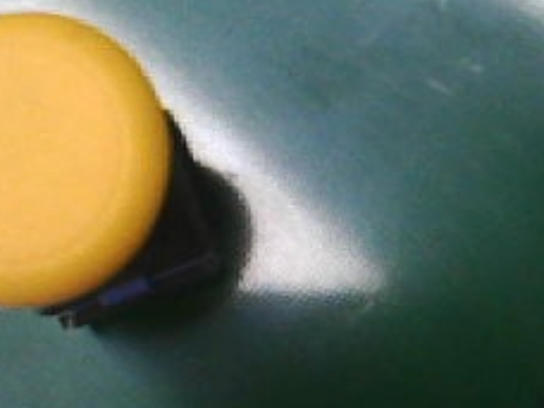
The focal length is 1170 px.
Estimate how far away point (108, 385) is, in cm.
21.5
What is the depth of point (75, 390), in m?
0.216
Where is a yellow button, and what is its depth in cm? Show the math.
Position in the image: (22, 151)
Edges: (25, 15), (25, 306)
Span in pixels = 306 - 15 = 291 px
Actual span ~ 3.6 cm
Distance from the camera = focal length * actual span / span in pixels = 1170 * 3.6 / 291 = 14.5 cm
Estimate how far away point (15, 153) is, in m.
0.143
